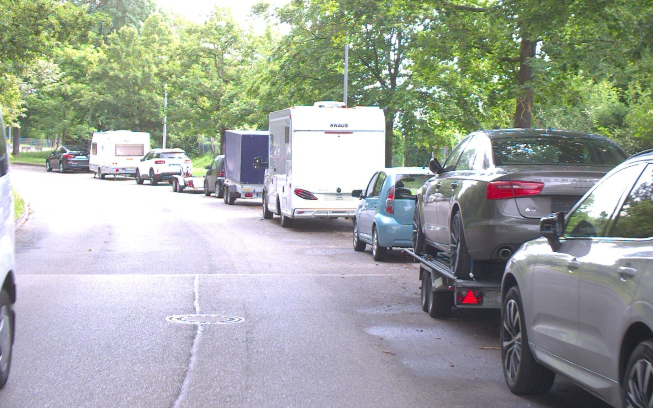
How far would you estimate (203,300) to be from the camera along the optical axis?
49.7 feet

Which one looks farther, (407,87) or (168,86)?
(168,86)

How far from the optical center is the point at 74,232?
2884cm

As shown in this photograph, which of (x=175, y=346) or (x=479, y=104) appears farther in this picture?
(x=479, y=104)

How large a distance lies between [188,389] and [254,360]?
1440 millimetres

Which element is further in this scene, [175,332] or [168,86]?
[168,86]

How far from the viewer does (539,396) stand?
8848 millimetres

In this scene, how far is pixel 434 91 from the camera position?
4138 cm

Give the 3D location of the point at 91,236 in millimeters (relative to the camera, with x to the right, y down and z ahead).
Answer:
(-4830, 656, 27460)

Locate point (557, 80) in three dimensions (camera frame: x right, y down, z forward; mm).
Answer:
(5902, -3126, 34106)

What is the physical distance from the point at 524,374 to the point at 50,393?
10.4ft

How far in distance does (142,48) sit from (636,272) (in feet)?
240

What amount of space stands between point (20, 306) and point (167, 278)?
8.95 metres

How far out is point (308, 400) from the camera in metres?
8.89

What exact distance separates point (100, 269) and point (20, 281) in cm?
1051

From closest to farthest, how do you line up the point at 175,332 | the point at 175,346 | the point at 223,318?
the point at 175,346
the point at 175,332
the point at 223,318

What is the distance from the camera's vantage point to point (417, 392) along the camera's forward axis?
30.3ft

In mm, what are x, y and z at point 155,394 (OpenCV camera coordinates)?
(-1146, 1266, 8973)

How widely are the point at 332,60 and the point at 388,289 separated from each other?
81.1 ft

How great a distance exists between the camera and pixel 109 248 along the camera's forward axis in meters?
24.0

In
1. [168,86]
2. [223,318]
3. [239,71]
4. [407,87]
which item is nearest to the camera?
[223,318]

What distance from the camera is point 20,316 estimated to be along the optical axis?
9.19m

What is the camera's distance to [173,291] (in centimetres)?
1619
